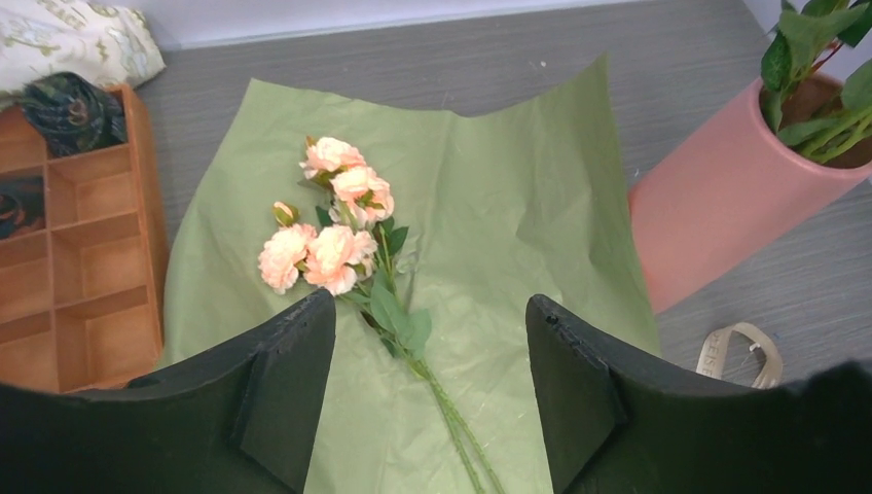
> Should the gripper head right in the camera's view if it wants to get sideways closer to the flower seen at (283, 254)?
no
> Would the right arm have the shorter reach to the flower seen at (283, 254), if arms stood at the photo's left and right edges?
no
